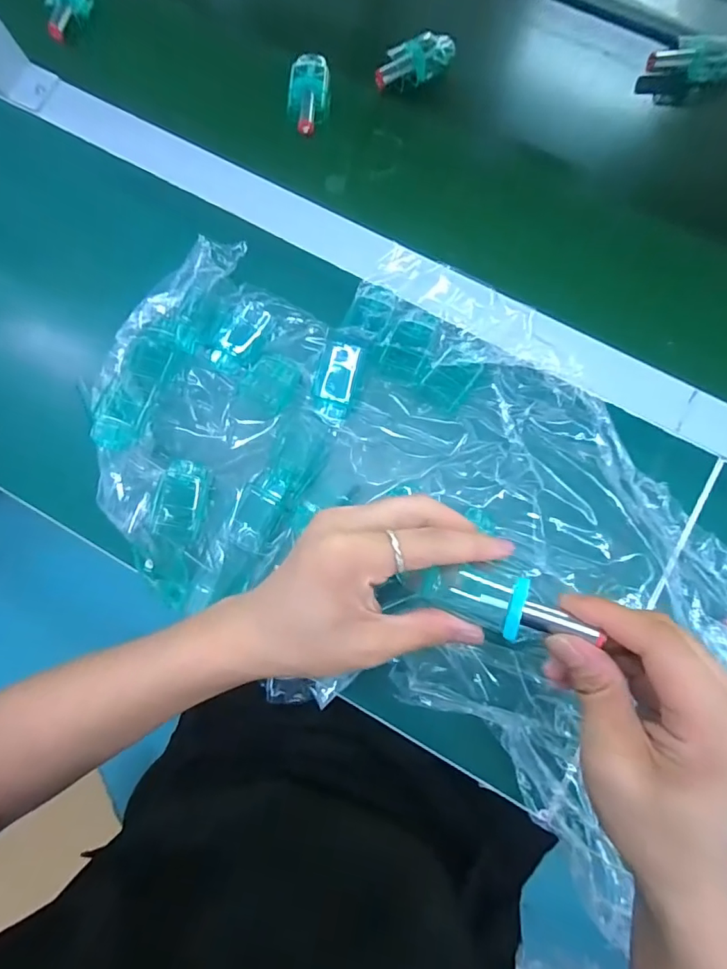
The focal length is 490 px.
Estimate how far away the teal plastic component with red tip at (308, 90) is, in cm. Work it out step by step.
Endpoints: (311, 53), (305, 136)
Physical span ≈ 7.4 cm
Apparent span = √((311 − 305)² + (136 − 53)²) = 83 px
Depth = focal length × physical span ÷ apparent span = 490 × 7.4 ÷ 83 = 43.7 cm
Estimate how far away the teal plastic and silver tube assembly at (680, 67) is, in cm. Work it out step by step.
Endpoints: (634, 85), (726, 84)
Physical span ≈ 8.2 cm
Apparent span = √((726 − 634)² + (85 − 84)²) = 92 px
Depth = focal length × physical span ÷ apparent span = 490 × 8.2 ÷ 92 = 43.7 cm
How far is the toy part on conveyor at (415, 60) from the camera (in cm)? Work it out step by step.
Endpoints: (375, 83), (455, 43)
Physical span ≈ 8.0 cm
Apparent span = √((455 − 375)² + (83 − 43)²) = 89 px
Depth = focal length × physical span ÷ apparent span = 490 × 8.0 ÷ 89 = 44.0 cm
